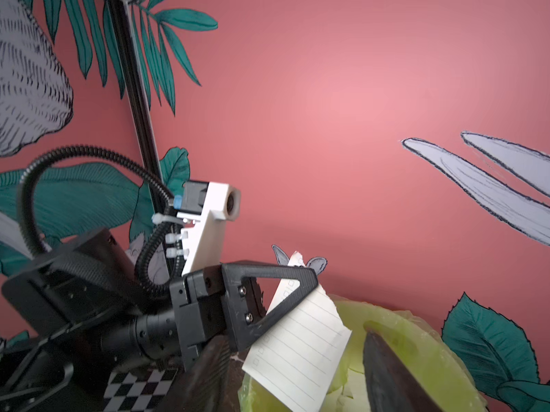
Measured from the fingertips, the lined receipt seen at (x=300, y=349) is 112mm away.
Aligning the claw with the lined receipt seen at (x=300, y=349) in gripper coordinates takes 6mm right and 93mm down.
